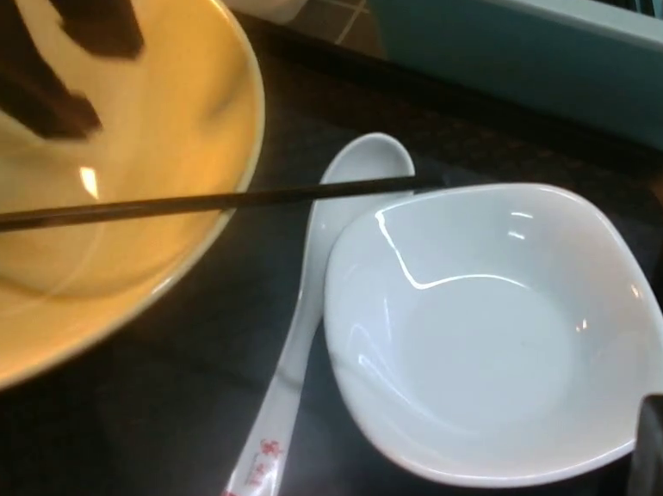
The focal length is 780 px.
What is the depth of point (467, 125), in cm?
39.5
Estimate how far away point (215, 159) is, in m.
0.293
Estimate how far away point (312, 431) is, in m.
0.297
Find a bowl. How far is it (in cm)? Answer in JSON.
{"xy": [500, 347], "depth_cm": 31.5}
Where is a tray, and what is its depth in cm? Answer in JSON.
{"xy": [87, 457], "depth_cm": 28.6}
